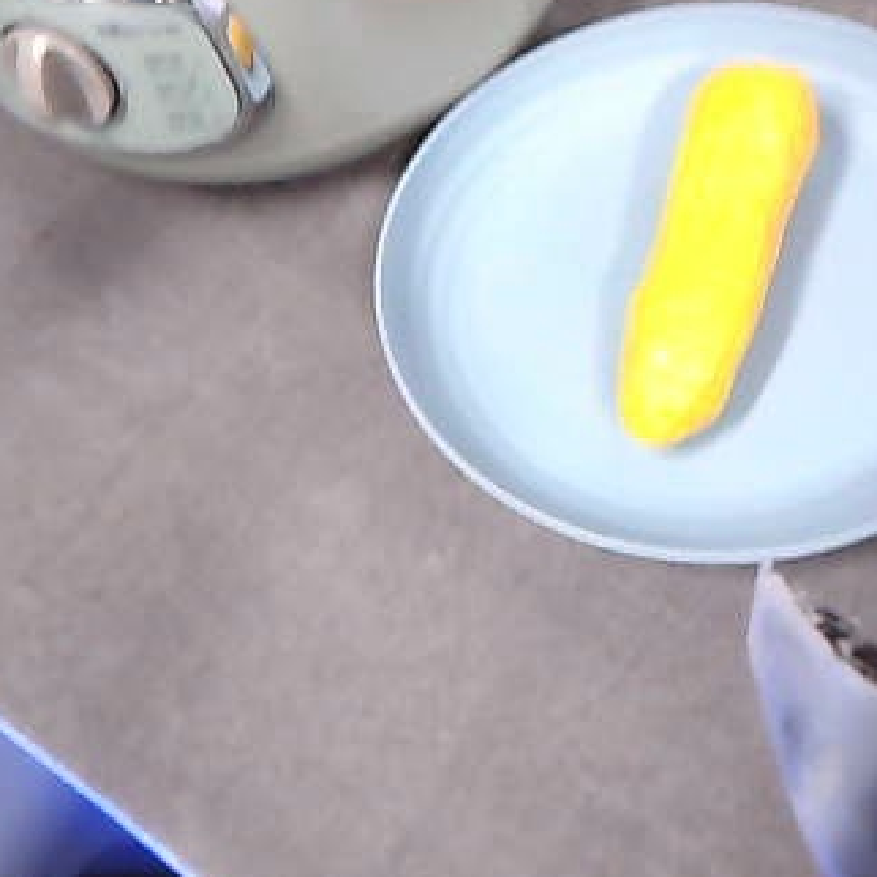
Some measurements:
- the round knob depth estimate: 15 in
- end effector lateral offset to the round knob: 3 in to the left
- the yellow corn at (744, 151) left/right of gripper: right
- Image vertical correction to aim the jaws at the round knob: up
- forward reach from the gripper tips to the yellow corn: 10 in
